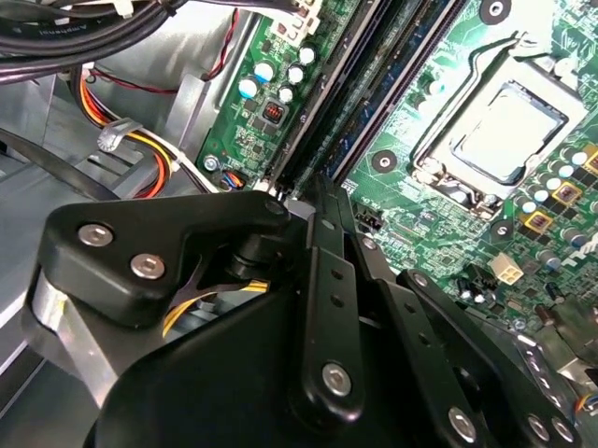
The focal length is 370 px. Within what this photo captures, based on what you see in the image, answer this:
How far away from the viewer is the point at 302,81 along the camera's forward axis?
15.5 centimetres

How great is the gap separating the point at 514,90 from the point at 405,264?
0.101 meters

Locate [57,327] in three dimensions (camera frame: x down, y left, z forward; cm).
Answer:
(2.2, 5.1, 7.7)

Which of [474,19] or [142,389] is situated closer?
[142,389]

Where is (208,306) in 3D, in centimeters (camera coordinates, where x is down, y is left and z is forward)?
(5.6, 5.8, 24.3)

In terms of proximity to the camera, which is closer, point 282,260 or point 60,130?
point 282,260

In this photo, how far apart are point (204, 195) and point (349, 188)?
99 millimetres

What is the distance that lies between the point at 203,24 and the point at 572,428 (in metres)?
0.193

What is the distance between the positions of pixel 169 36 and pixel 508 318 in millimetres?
245

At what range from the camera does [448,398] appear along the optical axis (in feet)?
0.232

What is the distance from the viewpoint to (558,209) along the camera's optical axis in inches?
7.31

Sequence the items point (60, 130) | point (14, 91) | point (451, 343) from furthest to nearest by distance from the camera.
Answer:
point (60, 130) > point (14, 91) > point (451, 343)

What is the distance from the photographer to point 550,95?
155mm

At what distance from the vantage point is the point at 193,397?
5.7 cm

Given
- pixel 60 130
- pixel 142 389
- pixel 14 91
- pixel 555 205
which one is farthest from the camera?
pixel 555 205

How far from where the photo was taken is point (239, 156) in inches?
7.17

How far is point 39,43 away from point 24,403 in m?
0.145

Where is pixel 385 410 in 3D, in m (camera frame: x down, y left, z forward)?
(0.037, -0.017, 0.071)

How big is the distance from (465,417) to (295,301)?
0.042m

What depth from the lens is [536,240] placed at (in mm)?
196

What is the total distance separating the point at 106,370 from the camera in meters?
0.065

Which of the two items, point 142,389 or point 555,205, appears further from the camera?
point 555,205

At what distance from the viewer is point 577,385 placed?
0.648 ft
